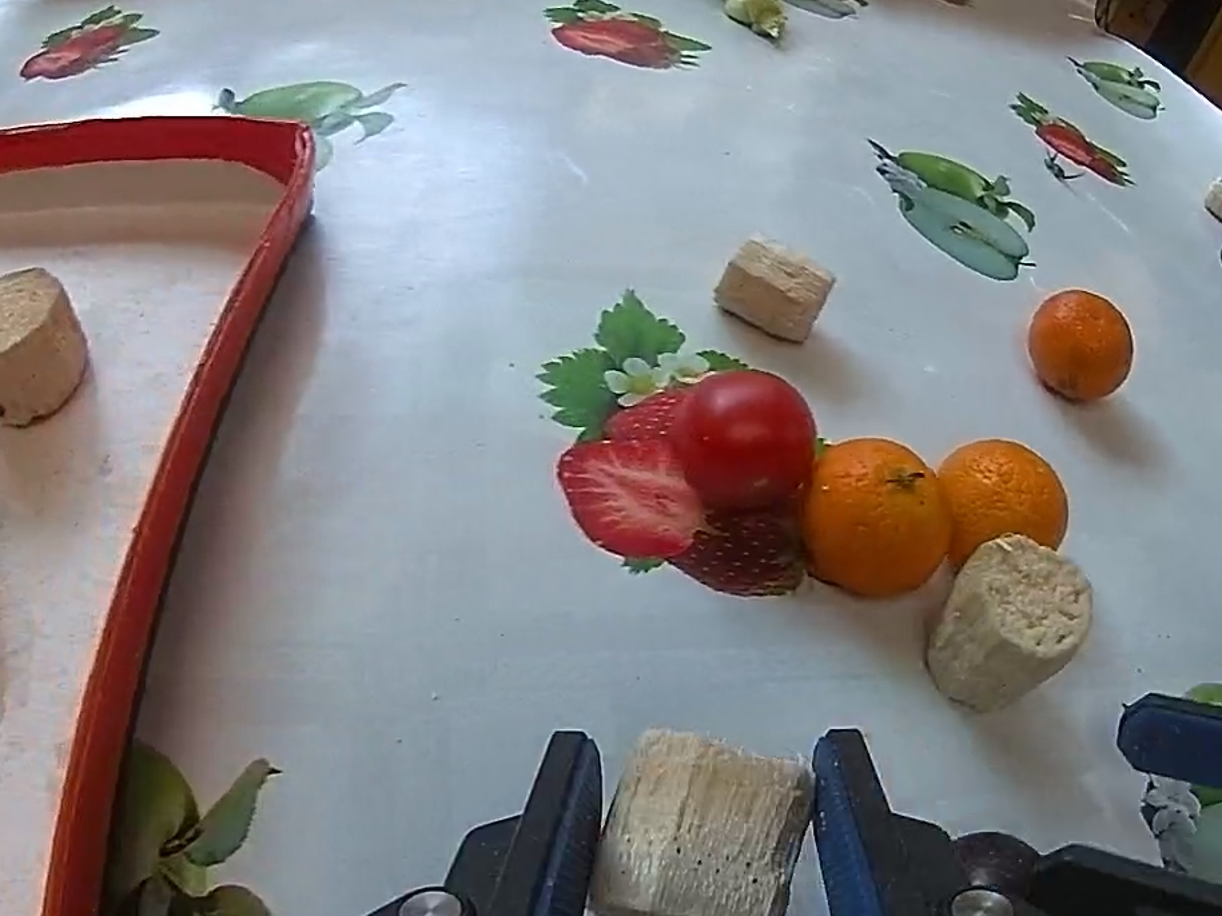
The true width of the small tan cube-like block located at (769, 283) is 2.8cm.
Depth comparison of the red cherry tomato located at (747, 434) and the small tan cube-like block located at (769, 283): the farther is the small tan cube-like block.
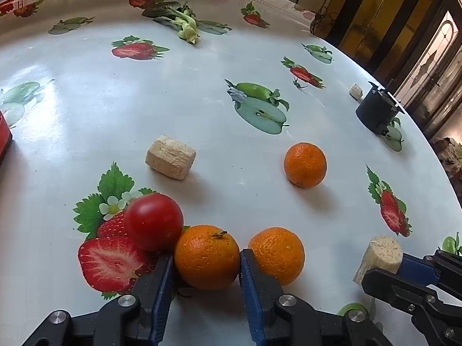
The true width of the red tomato located at (153, 218) is 3.1cm.
